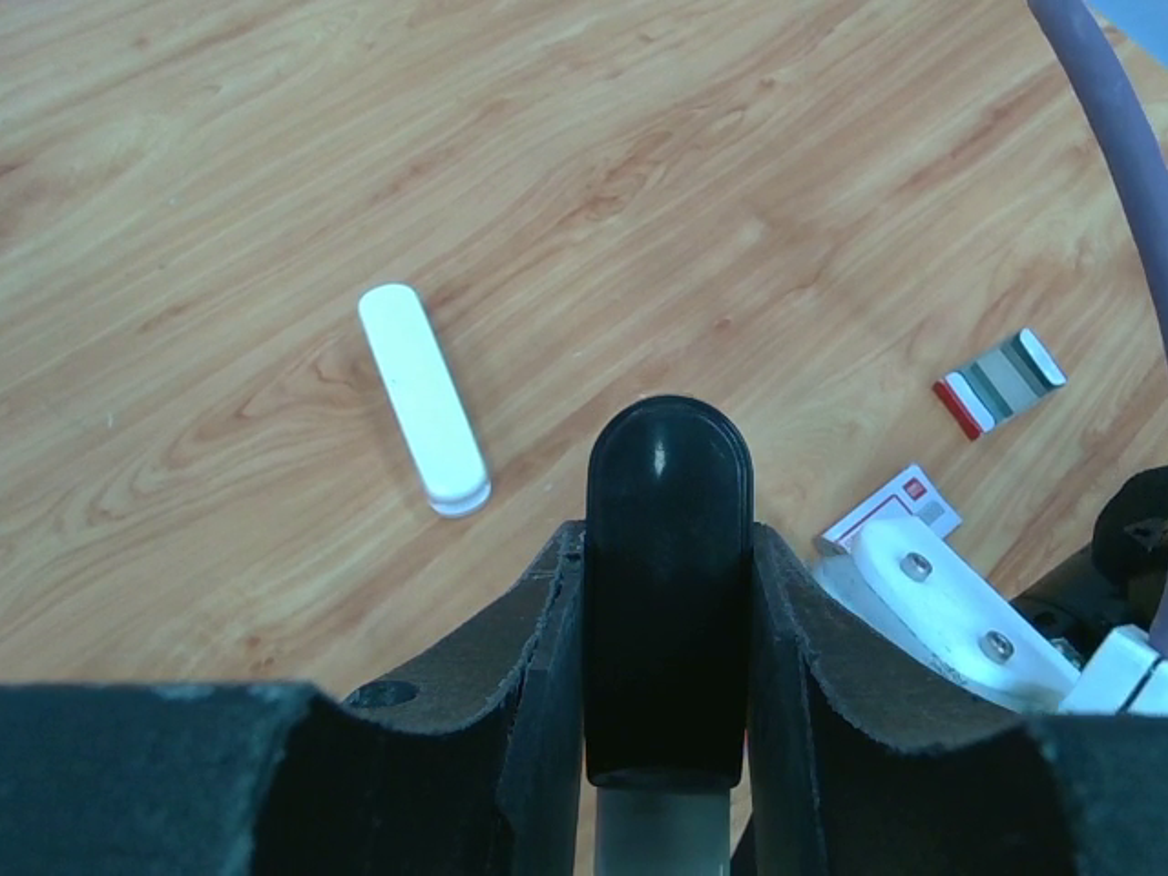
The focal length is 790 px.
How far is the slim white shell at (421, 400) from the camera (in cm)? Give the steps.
Actual span ≈ 2.9 cm
Edge pixels: (393, 412), (455, 387)
Span in pixels = sqrt((455 - 393)^2 + (412 - 387)^2) = 67 px
Depth = focal length * actual span / span in pixels = 790 * 2.9 / 67 = 34.2 cm
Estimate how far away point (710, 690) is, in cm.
12.5
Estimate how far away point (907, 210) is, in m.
0.484
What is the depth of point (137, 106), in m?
0.431
